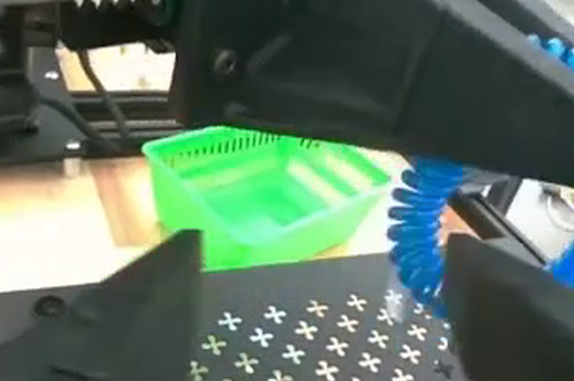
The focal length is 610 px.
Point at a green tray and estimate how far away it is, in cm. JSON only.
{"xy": [274, 193], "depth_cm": 49.9}
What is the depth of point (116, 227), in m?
0.424
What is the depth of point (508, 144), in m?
0.099
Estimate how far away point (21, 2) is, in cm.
10.7
